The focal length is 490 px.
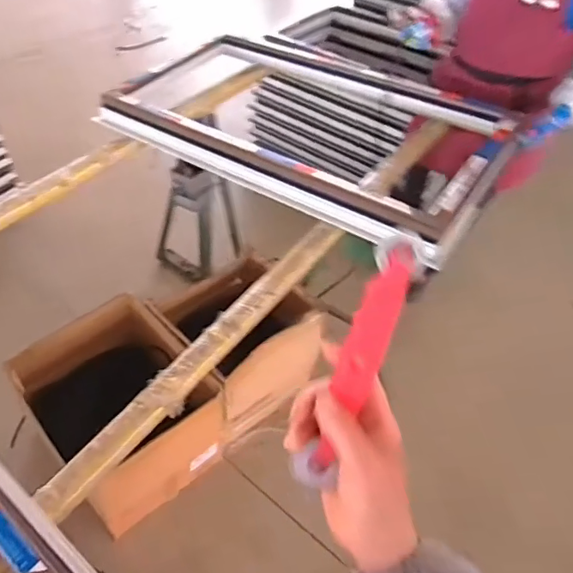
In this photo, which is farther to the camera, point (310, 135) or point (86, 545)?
point (310, 135)

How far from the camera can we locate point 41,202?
1.17 m

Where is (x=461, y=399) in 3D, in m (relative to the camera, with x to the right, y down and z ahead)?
(0.499, 0.339, 1.561)

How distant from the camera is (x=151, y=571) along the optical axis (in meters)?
1.39

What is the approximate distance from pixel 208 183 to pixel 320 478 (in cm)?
155.2

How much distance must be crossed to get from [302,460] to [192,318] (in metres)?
1.44

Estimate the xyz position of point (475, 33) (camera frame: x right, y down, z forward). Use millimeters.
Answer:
(538, -752, 1621)

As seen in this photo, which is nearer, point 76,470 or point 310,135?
point 76,470

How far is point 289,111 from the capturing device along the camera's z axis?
250.8 cm

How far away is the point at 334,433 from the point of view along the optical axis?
1.171ft

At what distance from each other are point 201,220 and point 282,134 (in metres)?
1.07

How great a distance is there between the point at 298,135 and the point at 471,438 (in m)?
1.72

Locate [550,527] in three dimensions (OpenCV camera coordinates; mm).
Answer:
(682, 651, 1436)

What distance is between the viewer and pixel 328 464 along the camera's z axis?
14.86 inches

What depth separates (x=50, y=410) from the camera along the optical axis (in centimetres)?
147.4

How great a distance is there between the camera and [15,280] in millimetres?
2411

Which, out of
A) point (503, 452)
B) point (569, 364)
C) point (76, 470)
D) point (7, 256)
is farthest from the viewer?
point (7, 256)

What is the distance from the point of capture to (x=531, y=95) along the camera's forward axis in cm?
158.7

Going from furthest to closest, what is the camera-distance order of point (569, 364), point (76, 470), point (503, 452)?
point (503, 452) → point (569, 364) → point (76, 470)

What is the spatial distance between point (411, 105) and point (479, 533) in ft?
4.32

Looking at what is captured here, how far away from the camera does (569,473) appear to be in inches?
56.35

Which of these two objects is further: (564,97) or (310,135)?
(310,135)

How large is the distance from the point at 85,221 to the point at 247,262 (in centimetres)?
143.1
